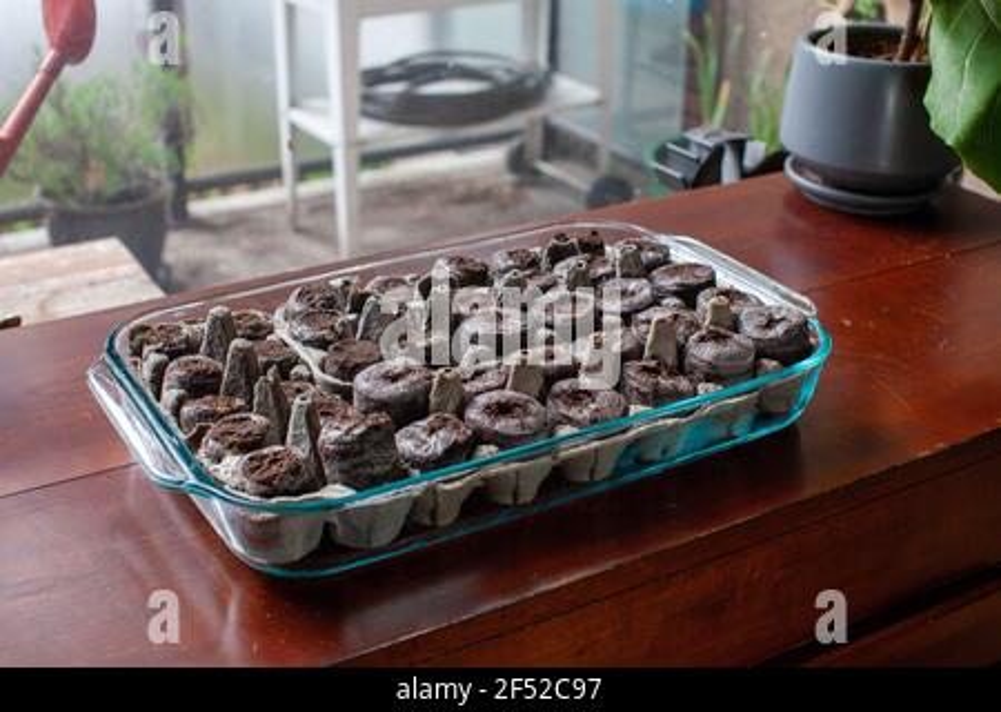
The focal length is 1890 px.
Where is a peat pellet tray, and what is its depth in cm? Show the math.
Pixel: (481, 470)
Opposite edges: (127, 443), (828, 337)
Apparent size = √((828 - 127)² + (443 - 337)²) = 709 px
Physical size ≈ 37.4 cm
Distance = focal length · physical size / apparent size = 1890 · 37.4 / 709 = 99.7 cm
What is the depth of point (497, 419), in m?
0.979
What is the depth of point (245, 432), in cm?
96.1
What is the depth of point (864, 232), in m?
1.332
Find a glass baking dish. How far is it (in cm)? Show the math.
Pixel: (461, 483)
Opposite edges: (154, 477), (815, 383)
Apparent size = √((815 - 154)² + (477 - 383)²) = 668 px
Physical size ≈ 34.2 cm
Distance = focal length · physical size / apparent size = 1890 · 34.2 / 668 = 96.8 cm
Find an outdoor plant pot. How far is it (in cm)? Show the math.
Pixel: (861, 125)
Opposite edges: (819, 30), (902, 210)
Apparent size = √((902 - 819)² + (210 - 30)²) = 198 px
Physical size ≈ 13.8 cm
Distance = focal length · physical size / apparent size = 1890 · 13.8 / 198 = 131.7 cm
